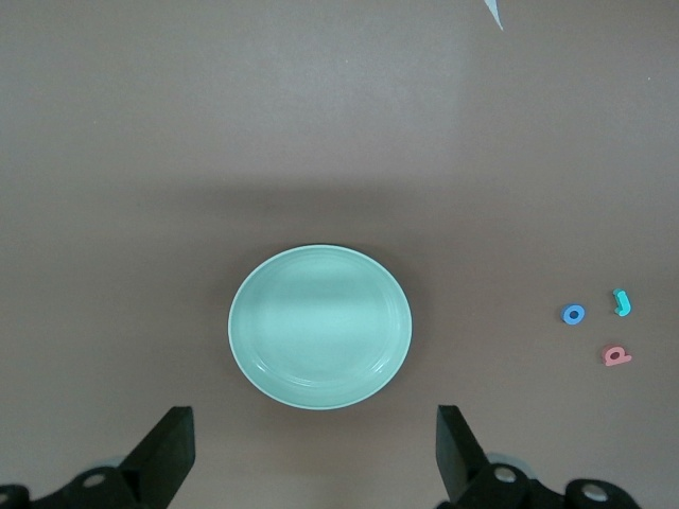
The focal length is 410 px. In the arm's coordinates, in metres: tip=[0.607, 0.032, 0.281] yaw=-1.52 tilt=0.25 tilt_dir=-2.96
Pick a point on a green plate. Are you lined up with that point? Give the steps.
Green plate: at (321, 322)
Spot straight below the gripper: (322, 229)
Offset right in the image ≈ -0.004 m
Offset up in the image ≈ -0.107 m
Image right, in the arm's axes = (cos(yaw), sin(yaw)) = (cos(-1.52), sin(-1.52)) = (0.051, -0.999)
Image up, in the arm's axes = (-sin(yaw), cos(yaw)) = (0.999, 0.051)
Move = offset right · image right + offset up · image up = -0.004 · (0.051, -0.999) + (-0.107) · (0.999, 0.051) = (-0.107, -0.001) m
New position = tip + move = (0.607, 0.032) + (-0.107, -0.001) = (0.500, 0.031) m
Distance to move = √((-0.107)² + (-0.001)²) = 0.107 m
Lined up (within 0.02 m)? 0.107 ≥ 0.02, so no
